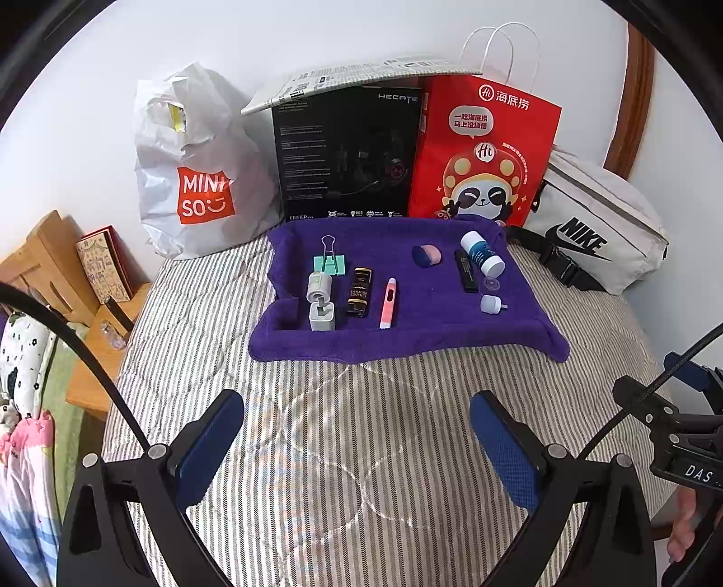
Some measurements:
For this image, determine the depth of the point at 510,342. 30.7 centimeters
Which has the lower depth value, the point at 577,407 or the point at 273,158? The point at 577,407
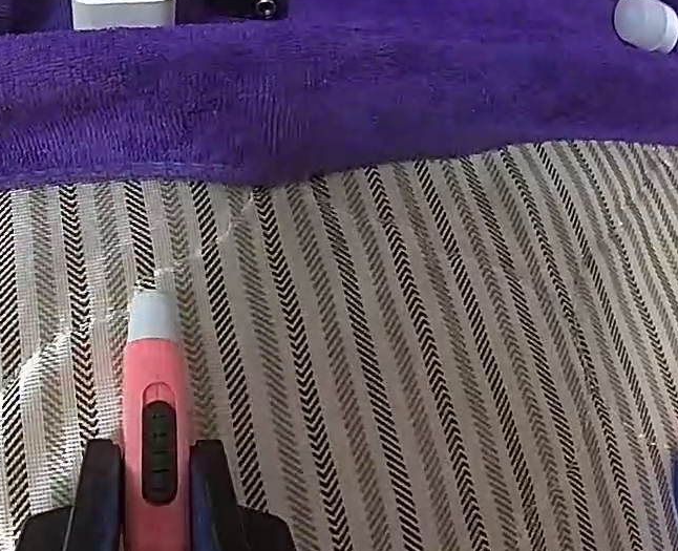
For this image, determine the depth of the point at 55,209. 14.0 centimeters
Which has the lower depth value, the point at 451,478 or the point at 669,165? The point at 451,478
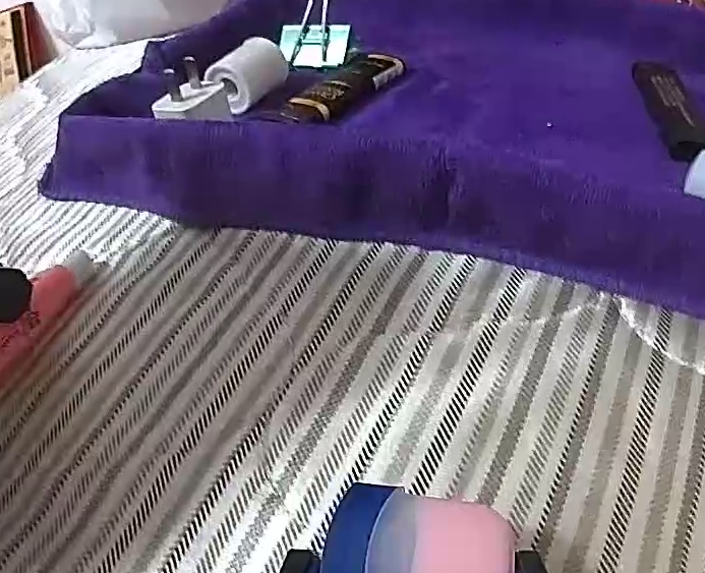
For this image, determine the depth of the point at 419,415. 15.7 centimeters
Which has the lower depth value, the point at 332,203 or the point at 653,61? The point at 332,203
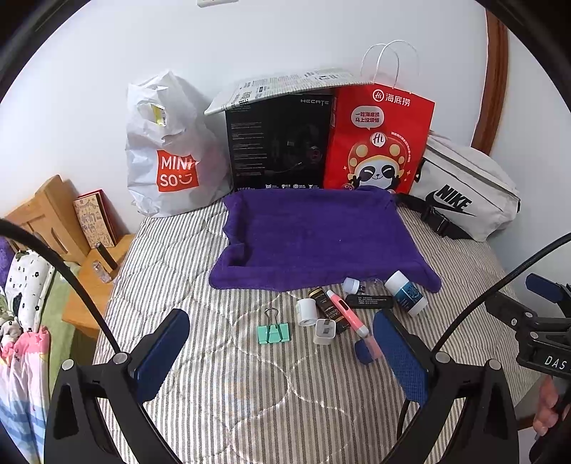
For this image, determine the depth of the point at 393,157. 41.2 centimeters
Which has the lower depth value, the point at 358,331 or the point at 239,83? The point at 358,331
